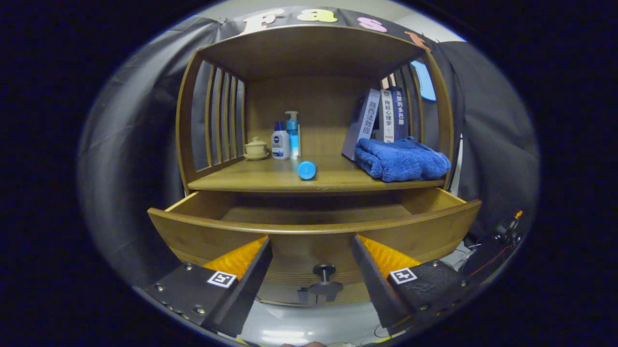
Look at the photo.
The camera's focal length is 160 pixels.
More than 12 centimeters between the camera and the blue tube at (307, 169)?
yes
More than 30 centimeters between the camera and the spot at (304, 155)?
yes
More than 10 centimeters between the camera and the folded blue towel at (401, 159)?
yes
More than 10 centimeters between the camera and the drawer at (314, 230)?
yes
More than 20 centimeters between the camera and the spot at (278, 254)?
no
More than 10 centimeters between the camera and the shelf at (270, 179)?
yes
